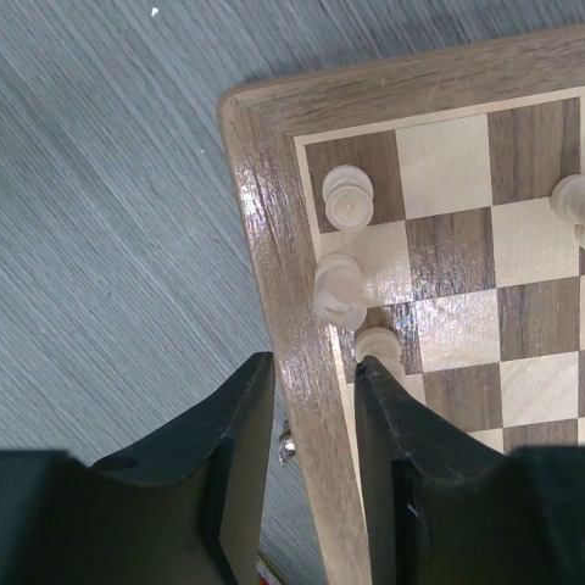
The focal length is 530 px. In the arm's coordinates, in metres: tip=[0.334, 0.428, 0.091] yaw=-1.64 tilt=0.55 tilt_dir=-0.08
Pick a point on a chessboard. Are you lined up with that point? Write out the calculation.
Chessboard: at (573, 350)
Where the gripper would land: (311, 305)
Gap right in the image ≈ 0.099 m
Gap up in the image ≈ -0.017 m
Image right, in the arm's axes = (cos(yaw), sin(yaw)) = (cos(-1.64), sin(-1.64)) = (-0.069, -0.998)
Image up, in the arm's axes = (-sin(yaw), cos(yaw)) = (0.998, -0.069)
Move = gap right · image right + gap up · image up = 0.099 · (-0.069, -0.998) + (-0.017) · (0.998, -0.069) = (-0.024, -0.098) m
Target = tip + move = (0.334, 0.428) + (-0.024, -0.098) = (0.310, 0.330) m
Distance to move = √((-0.024)² + (-0.098)²) = 0.101 m
Lined up (within 0.02 m)? 0.101 ≥ 0.02, so no
